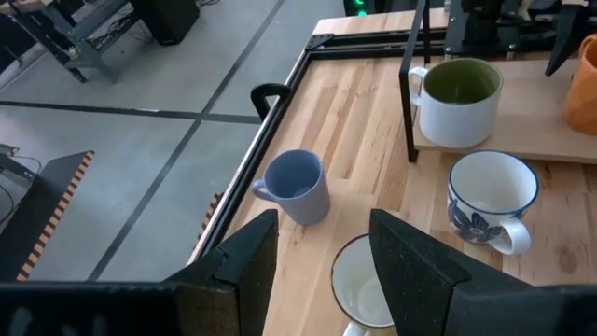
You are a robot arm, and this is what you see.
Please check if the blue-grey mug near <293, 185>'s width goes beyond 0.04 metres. Yes
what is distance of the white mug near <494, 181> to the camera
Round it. 36 centimetres
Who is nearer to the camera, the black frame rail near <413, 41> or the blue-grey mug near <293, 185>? The black frame rail
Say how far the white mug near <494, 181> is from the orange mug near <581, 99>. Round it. 15 centimetres
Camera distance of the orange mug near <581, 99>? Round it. 36 centimetres
